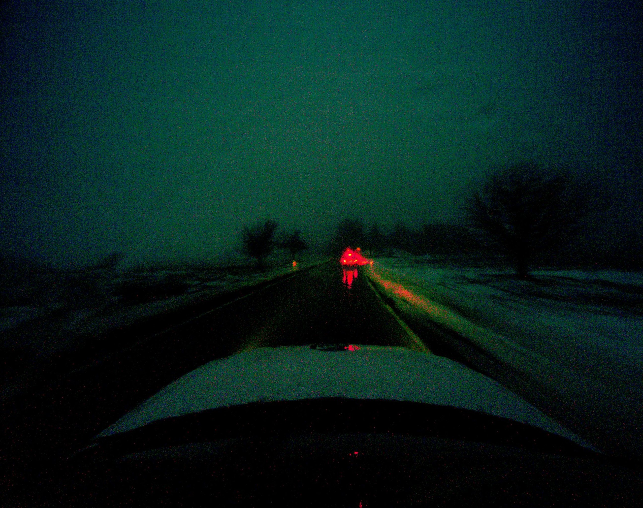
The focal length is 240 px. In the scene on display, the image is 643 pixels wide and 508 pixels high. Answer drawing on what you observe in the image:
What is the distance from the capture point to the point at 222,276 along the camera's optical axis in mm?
19968

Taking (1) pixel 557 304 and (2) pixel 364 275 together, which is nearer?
(1) pixel 557 304

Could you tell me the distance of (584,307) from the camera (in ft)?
21.4

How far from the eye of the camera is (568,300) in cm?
732

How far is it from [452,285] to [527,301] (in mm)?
3482

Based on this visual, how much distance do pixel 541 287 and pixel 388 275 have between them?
278 inches

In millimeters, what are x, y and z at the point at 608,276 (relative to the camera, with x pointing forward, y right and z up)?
(12356, 14533, -1208)

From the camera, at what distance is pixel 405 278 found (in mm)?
13400

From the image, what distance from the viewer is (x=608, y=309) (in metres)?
6.26

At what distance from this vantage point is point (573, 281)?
10751mm

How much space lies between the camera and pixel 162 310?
20.2 ft

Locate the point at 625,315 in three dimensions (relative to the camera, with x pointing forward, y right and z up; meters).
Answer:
(5.75, 7.14, -1.47)

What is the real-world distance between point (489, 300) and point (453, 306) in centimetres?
222

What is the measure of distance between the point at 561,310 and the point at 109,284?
23.0 meters

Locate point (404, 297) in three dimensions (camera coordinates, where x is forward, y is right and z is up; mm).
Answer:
(8564, 2803, -1584)

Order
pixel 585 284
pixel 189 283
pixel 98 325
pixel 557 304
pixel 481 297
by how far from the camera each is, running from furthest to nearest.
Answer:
pixel 189 283 → pixel 585 284 → pixel 481 297 → pixel 557 304 → pixel 98 325

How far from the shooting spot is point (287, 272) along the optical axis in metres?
18.2

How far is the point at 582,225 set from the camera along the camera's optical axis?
10470 millimetres

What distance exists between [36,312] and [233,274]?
13204 mm

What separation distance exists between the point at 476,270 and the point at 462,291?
10359mm

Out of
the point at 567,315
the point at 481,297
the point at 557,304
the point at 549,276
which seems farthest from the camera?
the point at 549,276

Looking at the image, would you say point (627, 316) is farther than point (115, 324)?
Yes

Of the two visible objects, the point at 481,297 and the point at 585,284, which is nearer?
the point at 481,297
